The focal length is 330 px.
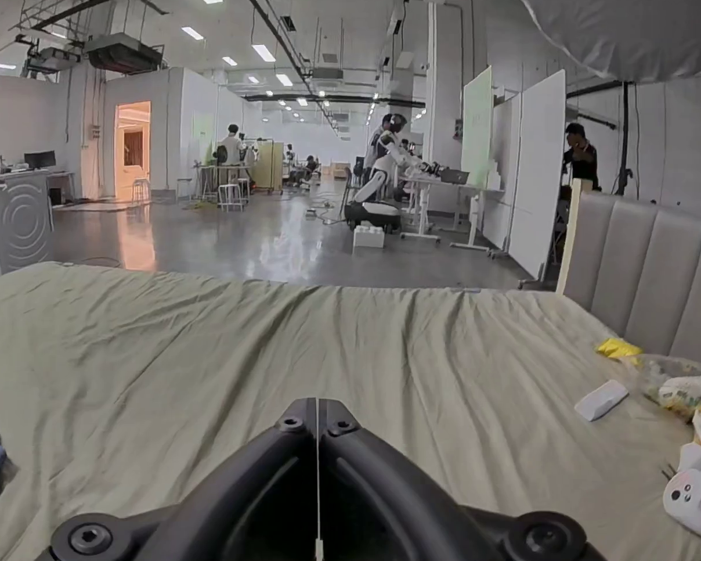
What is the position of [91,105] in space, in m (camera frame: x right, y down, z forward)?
(-5.618, -3.803, 5.013)

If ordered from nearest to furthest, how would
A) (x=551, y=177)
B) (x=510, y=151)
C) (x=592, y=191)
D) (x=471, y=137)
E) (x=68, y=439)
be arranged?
(x=68, y=439)
(x=592, y=191)
(x=551, y=177)
(x=510, y=151)
(x=471, y=137)

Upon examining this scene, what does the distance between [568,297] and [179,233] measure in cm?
402.2

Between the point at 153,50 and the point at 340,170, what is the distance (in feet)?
16.23

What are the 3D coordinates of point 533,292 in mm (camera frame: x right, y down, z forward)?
(596, 45, 977)

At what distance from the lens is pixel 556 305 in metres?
0.88

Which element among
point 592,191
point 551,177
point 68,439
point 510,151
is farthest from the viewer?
point 510,151

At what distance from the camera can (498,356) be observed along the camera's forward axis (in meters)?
0.62

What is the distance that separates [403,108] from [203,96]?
14.663 feet

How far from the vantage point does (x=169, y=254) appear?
9.609 ft

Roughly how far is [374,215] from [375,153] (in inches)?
32.00

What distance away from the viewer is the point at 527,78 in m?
5.55

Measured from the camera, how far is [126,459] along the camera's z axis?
0.31m

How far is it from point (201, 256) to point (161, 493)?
2987mm

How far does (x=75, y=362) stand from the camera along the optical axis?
0.45 meters

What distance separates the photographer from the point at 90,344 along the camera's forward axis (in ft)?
1.67

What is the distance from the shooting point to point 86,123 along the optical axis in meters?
4.99

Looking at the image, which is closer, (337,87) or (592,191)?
(592,191)

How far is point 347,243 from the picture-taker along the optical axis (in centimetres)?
362.3

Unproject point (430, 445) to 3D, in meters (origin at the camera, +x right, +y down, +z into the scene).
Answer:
(0.110, 0.222, 0.405)

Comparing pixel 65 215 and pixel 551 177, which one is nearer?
pixel 551 177

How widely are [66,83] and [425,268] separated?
796.1 cm

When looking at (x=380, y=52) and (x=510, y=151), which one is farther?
(x=380, y=52)
